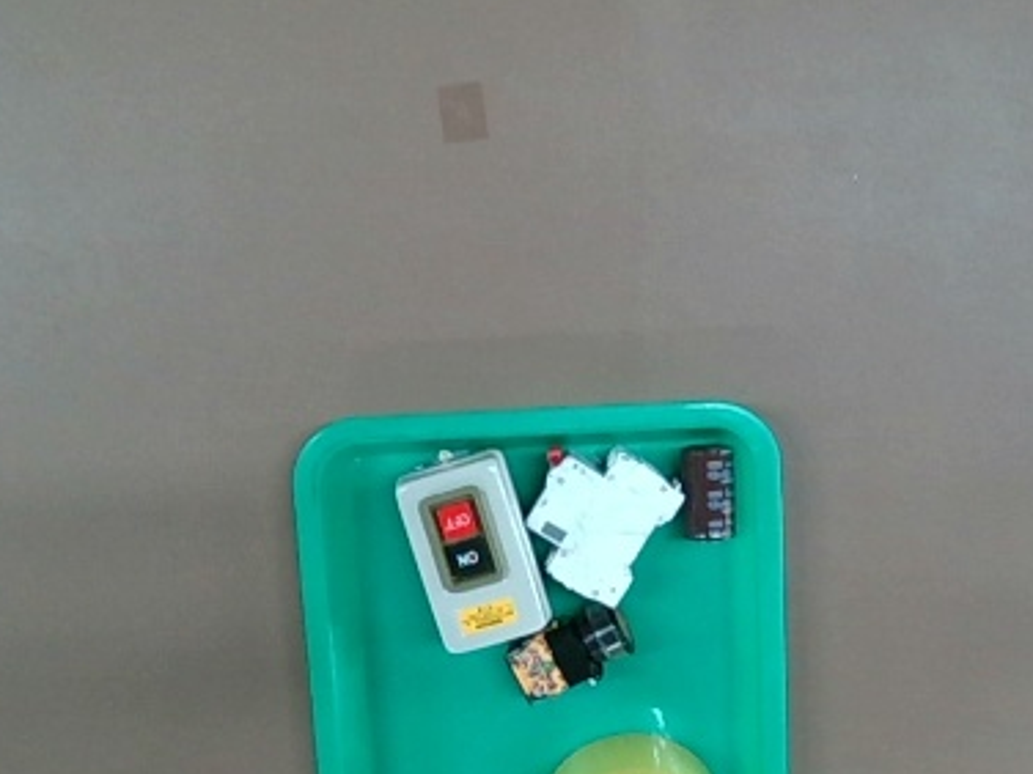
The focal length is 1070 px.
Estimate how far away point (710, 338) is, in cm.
59.0
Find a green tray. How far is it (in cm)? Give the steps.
Position in the image: (438, 758)
Edges: (315, 703), (784, 681)
Size in the image = √((784 - 315)² + (703 - 681)²) = 470 px
Real size ≈ 26.1 cm
Depth = focal length × real size / size in the image = 1070 × 26.1 / 470 = 59.4 cm
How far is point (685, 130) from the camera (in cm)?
57.2
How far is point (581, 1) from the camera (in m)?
0.561
